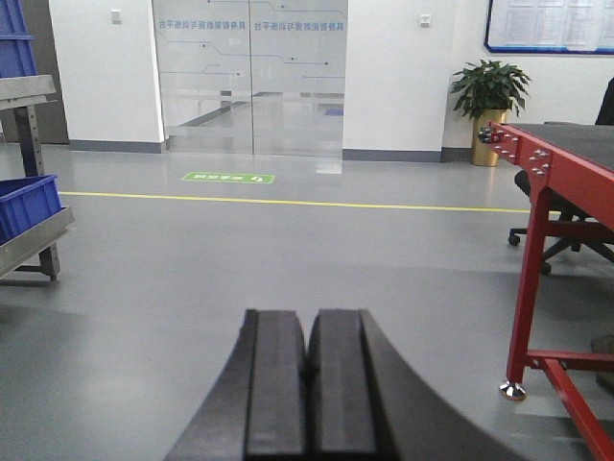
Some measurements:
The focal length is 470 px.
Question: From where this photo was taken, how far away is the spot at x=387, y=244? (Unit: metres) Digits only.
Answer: 2.606

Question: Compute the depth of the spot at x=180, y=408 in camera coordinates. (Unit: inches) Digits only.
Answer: 55.8

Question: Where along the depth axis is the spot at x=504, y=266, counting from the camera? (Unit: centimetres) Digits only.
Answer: 236.4

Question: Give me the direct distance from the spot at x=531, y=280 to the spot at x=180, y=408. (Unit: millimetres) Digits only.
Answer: 1100

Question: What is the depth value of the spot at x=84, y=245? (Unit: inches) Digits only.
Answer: 100.2

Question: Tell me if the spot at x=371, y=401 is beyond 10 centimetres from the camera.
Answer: no

